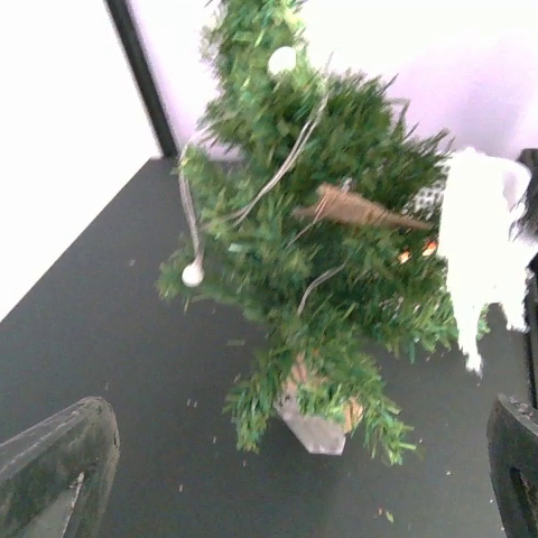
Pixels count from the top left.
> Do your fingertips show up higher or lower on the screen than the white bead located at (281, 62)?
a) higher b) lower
b
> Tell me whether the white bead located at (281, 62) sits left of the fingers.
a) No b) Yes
b
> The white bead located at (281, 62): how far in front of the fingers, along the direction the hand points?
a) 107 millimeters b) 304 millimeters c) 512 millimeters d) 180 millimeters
d
